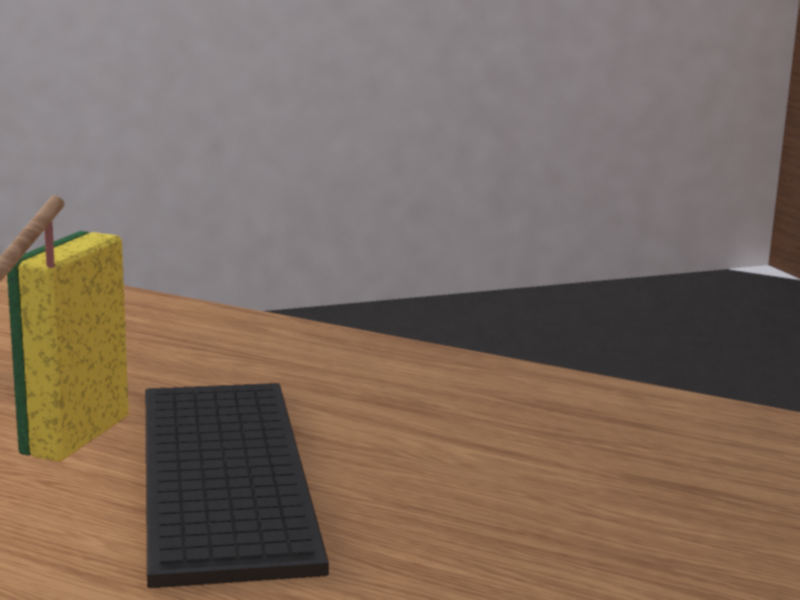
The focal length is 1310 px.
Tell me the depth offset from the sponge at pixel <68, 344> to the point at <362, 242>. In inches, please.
149.7
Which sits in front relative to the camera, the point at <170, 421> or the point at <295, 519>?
point at <295, 519>
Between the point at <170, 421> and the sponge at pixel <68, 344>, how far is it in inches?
22.6
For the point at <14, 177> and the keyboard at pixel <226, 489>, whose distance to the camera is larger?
point at <14, 177>
